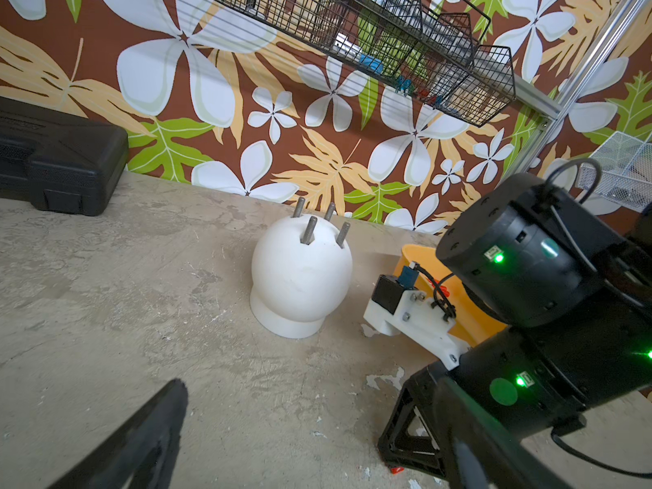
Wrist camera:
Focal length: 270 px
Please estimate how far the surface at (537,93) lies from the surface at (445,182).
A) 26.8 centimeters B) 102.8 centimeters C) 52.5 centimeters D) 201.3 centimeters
A
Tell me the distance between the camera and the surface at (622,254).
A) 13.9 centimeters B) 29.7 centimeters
A
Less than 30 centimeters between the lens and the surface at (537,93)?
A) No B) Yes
A
